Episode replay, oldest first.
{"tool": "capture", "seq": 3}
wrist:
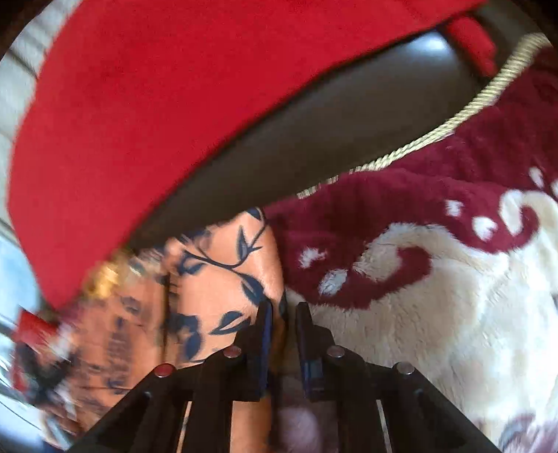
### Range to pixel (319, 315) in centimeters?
~12.9 centimeters.

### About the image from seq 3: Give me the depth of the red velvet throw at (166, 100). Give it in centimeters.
~15.7 centimeters.

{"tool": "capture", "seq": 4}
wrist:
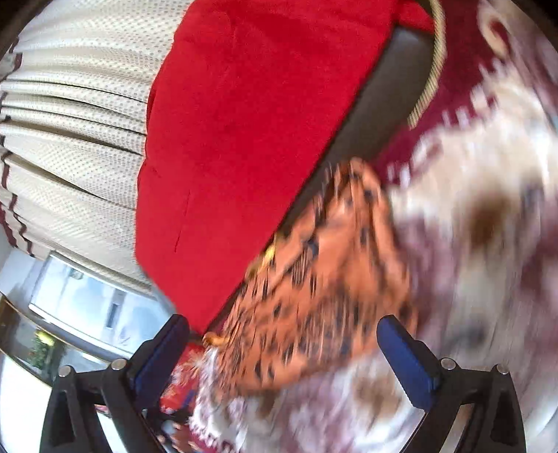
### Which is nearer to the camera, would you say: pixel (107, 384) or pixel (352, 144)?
Pixel (107, 384).

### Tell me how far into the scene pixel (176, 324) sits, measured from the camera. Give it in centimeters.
~9.3 centimeters.

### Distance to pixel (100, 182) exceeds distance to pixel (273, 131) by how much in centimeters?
~46.0 centimeters.

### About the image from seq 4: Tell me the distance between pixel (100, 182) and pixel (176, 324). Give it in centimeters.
~118.3 centimeters.

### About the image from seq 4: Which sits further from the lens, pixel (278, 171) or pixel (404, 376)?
Pixel (278, 171).

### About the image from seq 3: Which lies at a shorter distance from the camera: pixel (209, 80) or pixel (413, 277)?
Pixel (413, 277).

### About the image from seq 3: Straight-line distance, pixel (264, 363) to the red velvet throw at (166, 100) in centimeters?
~20.5 centimeters.

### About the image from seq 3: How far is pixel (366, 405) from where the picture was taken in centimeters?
~4.8 centimeters.

